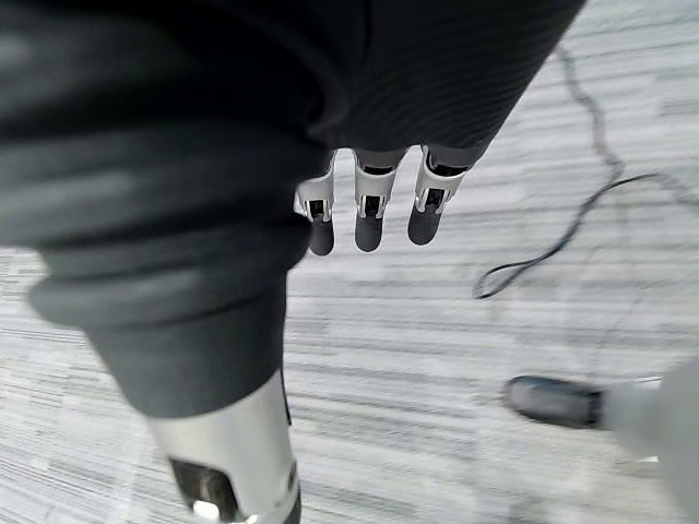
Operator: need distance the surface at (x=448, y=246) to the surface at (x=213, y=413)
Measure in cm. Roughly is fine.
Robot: ~57 cm
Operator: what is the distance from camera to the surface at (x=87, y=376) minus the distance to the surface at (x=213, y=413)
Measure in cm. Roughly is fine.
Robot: ~70 cm
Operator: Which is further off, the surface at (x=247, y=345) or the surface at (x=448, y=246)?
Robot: The surface at (x=448, y=246)
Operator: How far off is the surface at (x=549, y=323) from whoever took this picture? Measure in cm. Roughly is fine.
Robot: ~51 cm
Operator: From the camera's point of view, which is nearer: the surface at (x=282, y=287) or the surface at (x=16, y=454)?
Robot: The surface at (x=282, y=287)
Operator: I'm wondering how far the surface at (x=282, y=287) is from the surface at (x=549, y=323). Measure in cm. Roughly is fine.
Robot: ~56 cm
